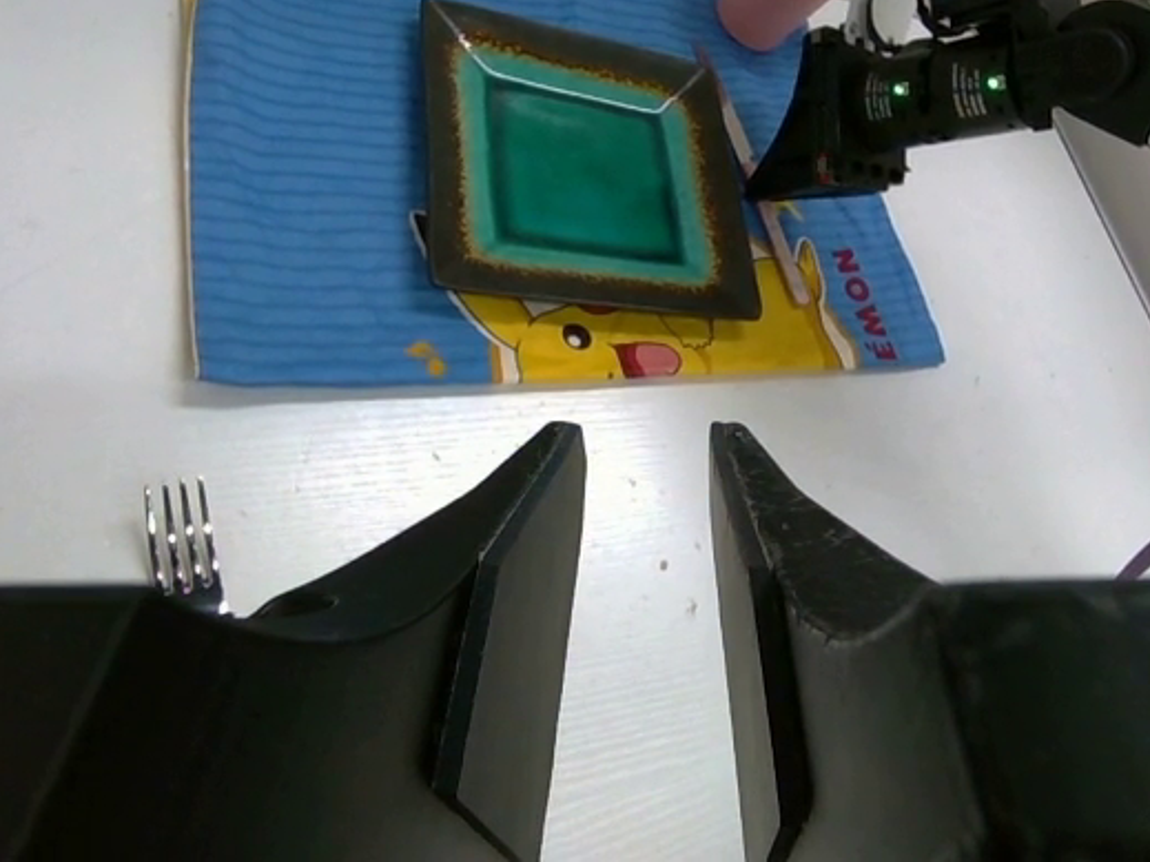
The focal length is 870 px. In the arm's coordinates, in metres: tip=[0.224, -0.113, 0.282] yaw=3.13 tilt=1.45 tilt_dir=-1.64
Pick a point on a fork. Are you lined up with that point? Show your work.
Fork: pixel (185, 563)
Spot straight below the gripper: (365, 689)
Gap right in the picture ≈ -0.079 m
Gap up in the picture ≈ 0.042 m
Picture right, in the arm's axes = (cos(yaw), sin(yaw)) = (cos(3.13), sin(3.13)) = (-1.000, 0.012)
Picture up, in the arm's axes = (-sin(yaw), cos(yaw)) = (-0.012, -1.000)
Move = gap right · picture right + gap up · picture up = -0.079 · (-1.000, 0.012) + 0.042 · (-0.012, -1.000) = (0.078, -0.043) m
Target = tip + move = (0.224, -0.113) + (0.078, -0.043) = (0.302, -0.156) m
Length of the move = √(0.078² + (-0.043)²) = 0.089 m
Lined up (within 0.02 m)? 0.089 ≥ 0.02, so no
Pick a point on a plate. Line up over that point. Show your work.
Plate: pixel (583, 176)
Spot straight below the gripper: (365, 689)
Gap right in the picture ≈ 0.075 m
Gap up in the picture ≈ 0.303 m
Picture right, in the arm's axes = (cos(yaw), sin(yaw)) = (cos(3.13), sin(3.13)) = (-1.000, 0.012)
Picture up, in the arm's axes = (-sin(yaw), cos(yaw)) = (-0.012, -1.000)
Move = gap right · picture right + gap up · picture up = 0.075 · (-1.000, 0.012) + 0.303 · (-0.012, -1.000) = (-0.079, -0.302) m
Target = tip + move = (0.224, -0.113) + (-0.079, -0.302) = (0.145, -0.415) m
Length of the move = √((-0.079)² + (-0.302)²) = 0.312 m
Lined up before the move (within 0.02 m)? 0.312 ≥ 0.02, so no
